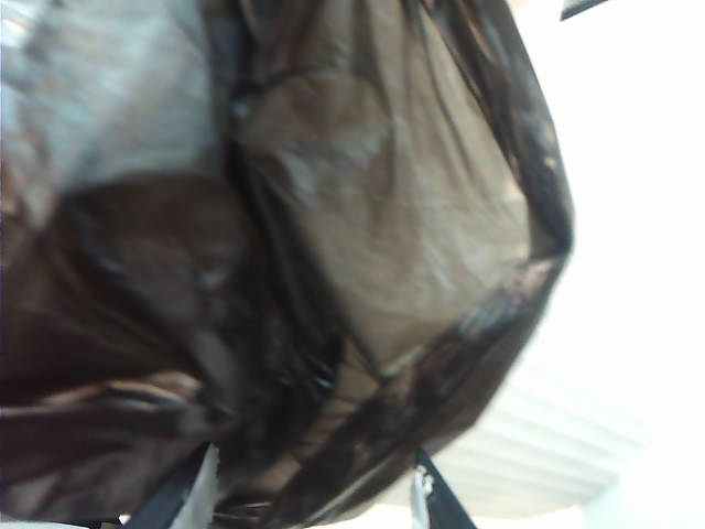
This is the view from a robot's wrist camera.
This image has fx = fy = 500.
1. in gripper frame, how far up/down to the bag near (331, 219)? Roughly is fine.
up 4 cm
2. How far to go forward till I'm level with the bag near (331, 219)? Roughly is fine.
2 cm
